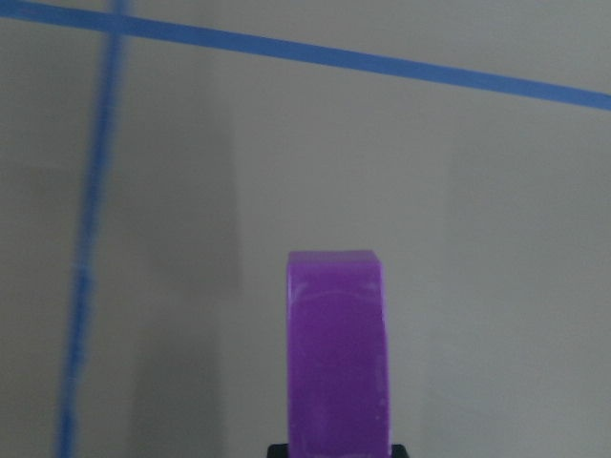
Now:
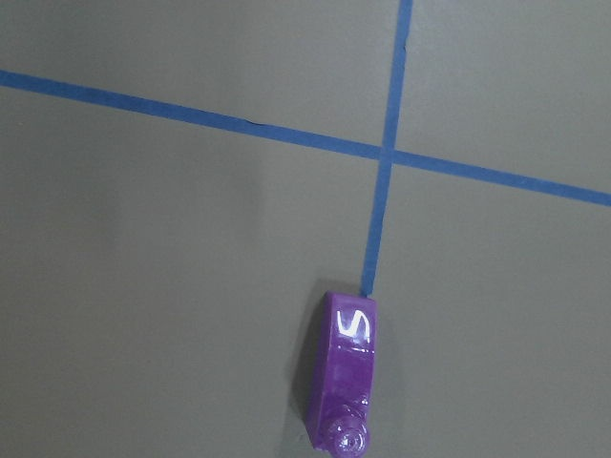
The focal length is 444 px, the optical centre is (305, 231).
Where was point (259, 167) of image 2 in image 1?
out of view
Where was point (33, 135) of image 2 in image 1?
[406, 127]
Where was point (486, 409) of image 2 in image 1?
out of view
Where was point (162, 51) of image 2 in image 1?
[531, 22]
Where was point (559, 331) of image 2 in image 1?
out of view
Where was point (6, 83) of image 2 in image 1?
[377, 71]
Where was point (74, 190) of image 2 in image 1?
[447, 184]
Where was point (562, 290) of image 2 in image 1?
out of view
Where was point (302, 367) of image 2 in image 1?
out of view
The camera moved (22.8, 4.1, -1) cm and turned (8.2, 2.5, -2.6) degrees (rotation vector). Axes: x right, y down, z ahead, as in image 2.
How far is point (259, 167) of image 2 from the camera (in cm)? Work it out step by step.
In image 1: out of view, so can't triangulate
Depth ~ 31.1 cm
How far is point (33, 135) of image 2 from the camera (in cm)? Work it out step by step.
In image 1: (406, 127)
Lens distortion: small
Corrected for the turn = (406, 127) rotated by (-8.2, -2.5, 2.6) degrees = (387, 197)
Shift in x = 387 - 33 = 354 px
Pixels from centre = 387 - 305 = 82 px
Depth = (focal length * move right - pixels from centre * move ahead) / shift = (444 * 22.8 - 82 * (-1)) / 354 = (10123.2 - (-82)) / 354 = 10205.2 / 354 = 28.8 cm
